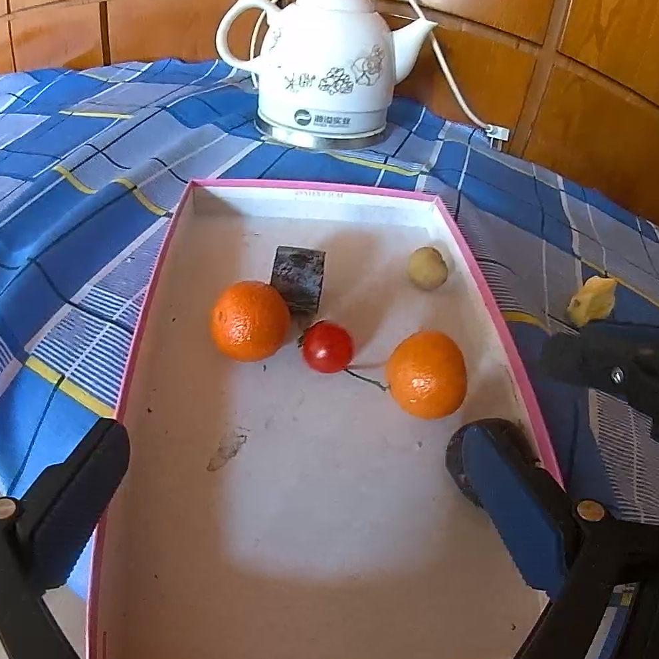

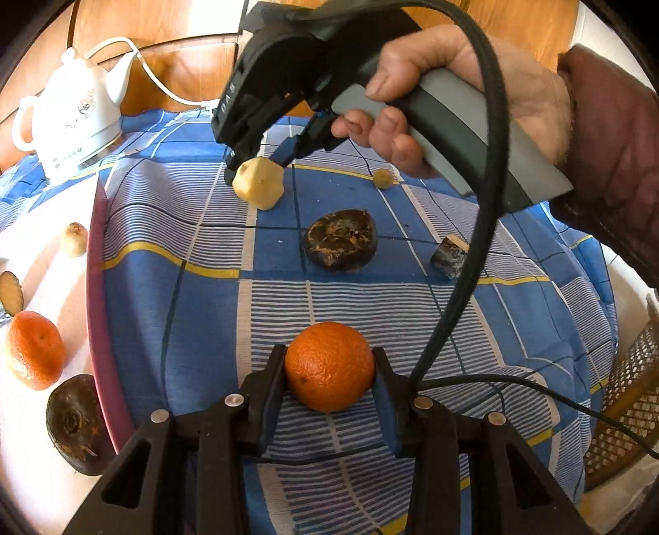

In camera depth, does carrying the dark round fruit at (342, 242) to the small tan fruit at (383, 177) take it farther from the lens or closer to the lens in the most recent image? farther
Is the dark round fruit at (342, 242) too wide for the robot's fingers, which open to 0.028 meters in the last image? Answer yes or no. yes
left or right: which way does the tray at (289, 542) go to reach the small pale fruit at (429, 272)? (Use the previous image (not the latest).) right
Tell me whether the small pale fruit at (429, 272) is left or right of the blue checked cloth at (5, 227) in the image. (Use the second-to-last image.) right
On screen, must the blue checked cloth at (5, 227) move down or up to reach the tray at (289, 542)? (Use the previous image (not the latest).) down
